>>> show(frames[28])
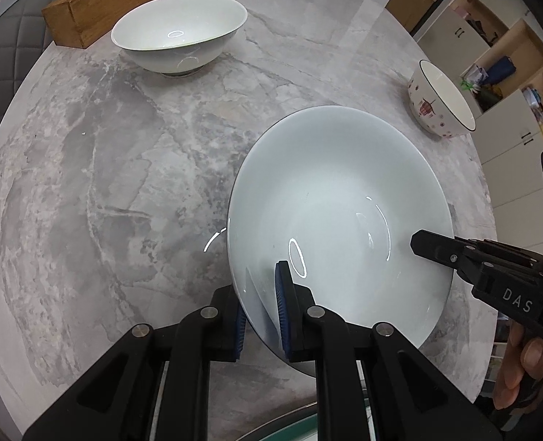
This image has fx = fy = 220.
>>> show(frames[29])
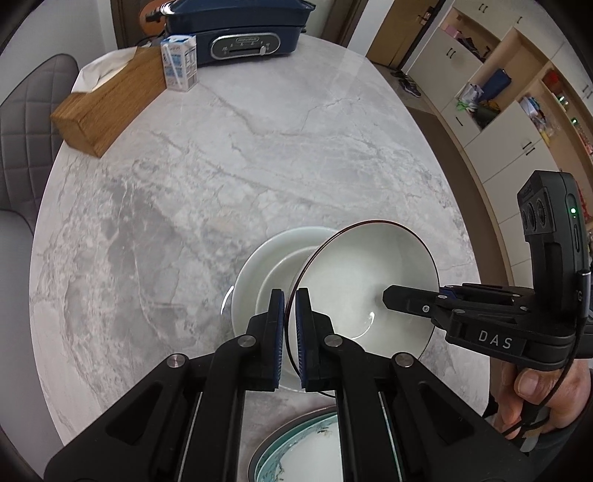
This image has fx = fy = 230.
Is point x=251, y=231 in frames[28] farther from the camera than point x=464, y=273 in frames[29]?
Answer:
no
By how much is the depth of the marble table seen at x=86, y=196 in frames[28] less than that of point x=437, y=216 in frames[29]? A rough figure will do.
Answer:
25 cm
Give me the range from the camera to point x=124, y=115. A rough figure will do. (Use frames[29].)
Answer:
30 cm
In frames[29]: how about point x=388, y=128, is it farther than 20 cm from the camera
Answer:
yes
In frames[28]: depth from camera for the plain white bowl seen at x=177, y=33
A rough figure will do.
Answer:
18 cm
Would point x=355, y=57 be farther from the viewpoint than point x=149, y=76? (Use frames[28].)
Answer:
yes
